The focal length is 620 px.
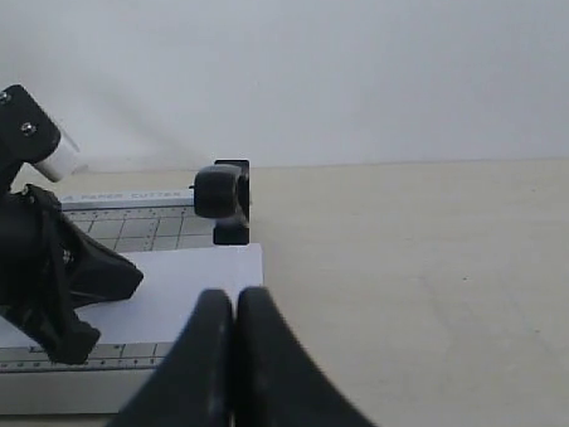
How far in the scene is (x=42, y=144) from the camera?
31.6cm

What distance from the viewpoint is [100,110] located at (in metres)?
0.662

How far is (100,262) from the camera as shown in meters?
0.375

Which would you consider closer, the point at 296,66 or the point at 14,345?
the point at 14,345

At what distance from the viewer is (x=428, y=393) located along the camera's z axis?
1.330 ft

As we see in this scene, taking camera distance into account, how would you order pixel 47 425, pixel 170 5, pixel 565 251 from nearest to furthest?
pixel 47 425, pixel 565 251, pixel 170 5

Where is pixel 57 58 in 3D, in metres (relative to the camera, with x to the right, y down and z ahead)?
(-0.239, -0.163, 0.631)

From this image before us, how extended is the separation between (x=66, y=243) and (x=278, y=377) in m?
0.302

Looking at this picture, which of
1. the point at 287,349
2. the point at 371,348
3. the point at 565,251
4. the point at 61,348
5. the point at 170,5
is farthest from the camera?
the point at 170,5

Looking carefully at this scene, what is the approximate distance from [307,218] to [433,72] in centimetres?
20.5

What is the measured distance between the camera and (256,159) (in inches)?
27.30

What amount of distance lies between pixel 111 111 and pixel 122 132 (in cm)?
2.7

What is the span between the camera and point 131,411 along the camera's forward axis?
76 mm

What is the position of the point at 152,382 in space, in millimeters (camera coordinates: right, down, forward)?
(-18, 22, 84)

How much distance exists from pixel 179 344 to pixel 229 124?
23.25 inches

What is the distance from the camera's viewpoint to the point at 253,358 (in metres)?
0.092

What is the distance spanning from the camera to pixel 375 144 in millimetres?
685

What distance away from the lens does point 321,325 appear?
1.516 ft

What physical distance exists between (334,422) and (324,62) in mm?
590

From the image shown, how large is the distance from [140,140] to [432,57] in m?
0.324

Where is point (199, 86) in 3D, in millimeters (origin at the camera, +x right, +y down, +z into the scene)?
(-90, -135, 648)

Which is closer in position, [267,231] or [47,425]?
[47,425]

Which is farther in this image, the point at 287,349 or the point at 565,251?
the point at 565,251
